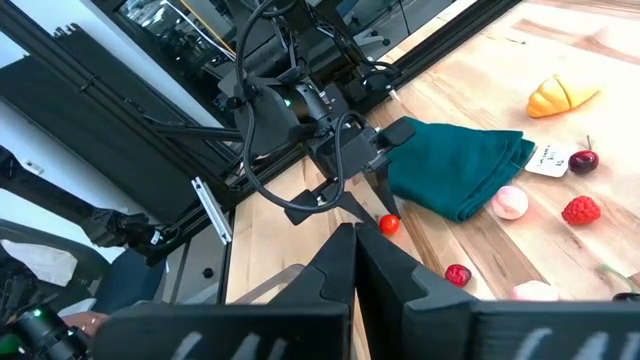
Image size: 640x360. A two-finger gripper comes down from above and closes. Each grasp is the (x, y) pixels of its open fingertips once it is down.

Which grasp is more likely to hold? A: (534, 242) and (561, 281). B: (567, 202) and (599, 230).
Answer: B

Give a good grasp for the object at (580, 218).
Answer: [[568, 200], [596, 233]]

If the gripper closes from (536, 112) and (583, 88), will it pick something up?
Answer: No

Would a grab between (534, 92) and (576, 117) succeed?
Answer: Yes

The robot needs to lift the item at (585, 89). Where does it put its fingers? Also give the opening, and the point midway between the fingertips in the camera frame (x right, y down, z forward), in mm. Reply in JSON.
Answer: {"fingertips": [[556, 119], [565, 75]], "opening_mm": 78, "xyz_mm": [281, -100, 383]}

